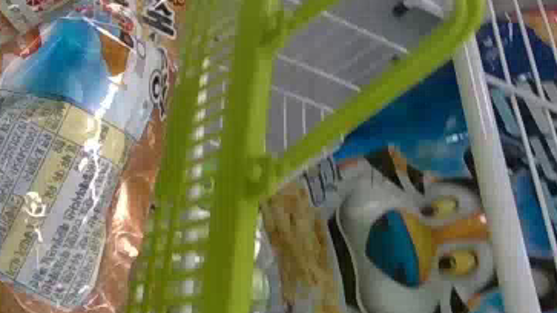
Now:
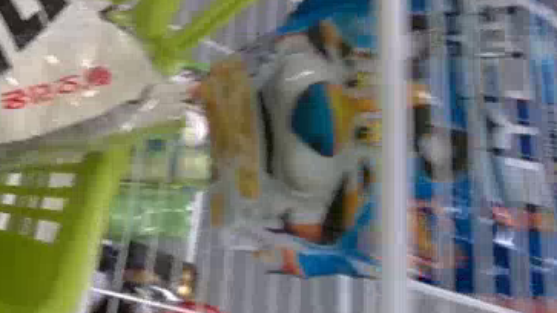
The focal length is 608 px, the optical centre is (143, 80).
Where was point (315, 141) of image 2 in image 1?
[398, 273]
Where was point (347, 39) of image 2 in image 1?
[416, 165]
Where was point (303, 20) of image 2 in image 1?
[360, 145]
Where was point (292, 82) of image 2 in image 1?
[363, 210]
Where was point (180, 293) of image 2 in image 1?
out of view
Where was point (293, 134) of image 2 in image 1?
[373, 265]
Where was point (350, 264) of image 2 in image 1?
out of view
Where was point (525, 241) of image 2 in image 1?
out of view
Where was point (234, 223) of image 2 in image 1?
out of view
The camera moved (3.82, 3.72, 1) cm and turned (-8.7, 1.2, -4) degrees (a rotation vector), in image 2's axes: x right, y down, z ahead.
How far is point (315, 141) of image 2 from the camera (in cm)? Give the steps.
Same point in image 1: (398, 273)
Lens distortion: small
Corrected for the turn = (398, 273) rotated by (8.7, -1.2, 4) degrees = (364, 190)
Parallax in x = 364 − 315 = 49 px
Pixels from centre = 364 − 143 = 221 px
Depth = (focal length × move right − pixels from centre × move ahead) / parallax = (608 × 3.82 − 221 × 1) / 49 = (2322.56 − 221) / 49 = 2101.56 / 49 = 42.9 cm
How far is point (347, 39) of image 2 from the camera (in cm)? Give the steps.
Same point in image 1: (416, 165)
Lens distortion: small
Corrected for the turn = (416, 165) rotated by (8.7, -1.2, 4) degrees = (394, 90)
Parallax in y = 90 − 39 = 51 px
Pixels from centre = 90 − 80 = 10 px
Depth = (focal length × move down − pixels from centre × move ahead) / parallax = (608 × 3.72 − 10 × 1) / 51 = (2261.76 − 10) / 51 = 2251.76 / 51 = 44.2 cm
